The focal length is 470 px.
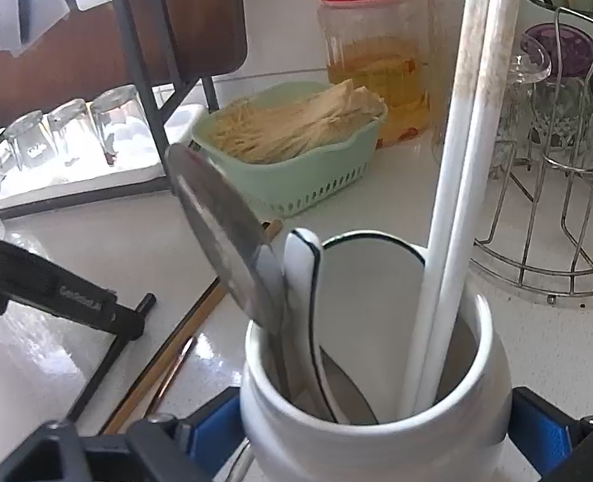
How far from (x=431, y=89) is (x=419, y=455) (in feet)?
1.365

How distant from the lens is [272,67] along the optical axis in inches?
20.96

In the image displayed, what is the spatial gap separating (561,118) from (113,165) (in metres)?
0.431

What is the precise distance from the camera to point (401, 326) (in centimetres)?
13.2

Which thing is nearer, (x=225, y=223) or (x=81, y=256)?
(x=225, y=223)

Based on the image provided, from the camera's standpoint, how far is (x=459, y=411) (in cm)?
9.5

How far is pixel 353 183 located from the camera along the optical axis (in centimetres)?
41.1

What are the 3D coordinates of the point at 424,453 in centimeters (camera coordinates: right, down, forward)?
(2.7, 4.7, 9.4)

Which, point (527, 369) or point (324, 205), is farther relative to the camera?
point (324, 205)

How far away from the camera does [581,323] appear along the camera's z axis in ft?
0.830

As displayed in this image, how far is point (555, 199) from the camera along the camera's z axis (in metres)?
0.342

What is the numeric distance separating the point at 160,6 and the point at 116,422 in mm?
367

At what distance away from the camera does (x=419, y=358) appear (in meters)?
0.119

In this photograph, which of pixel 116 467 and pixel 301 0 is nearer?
pixel 116 467

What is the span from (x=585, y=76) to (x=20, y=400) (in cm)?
45.9

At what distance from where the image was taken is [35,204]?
48.5 cm

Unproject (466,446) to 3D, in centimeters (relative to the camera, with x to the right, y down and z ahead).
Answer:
(3.9, 4.8, 9.8)
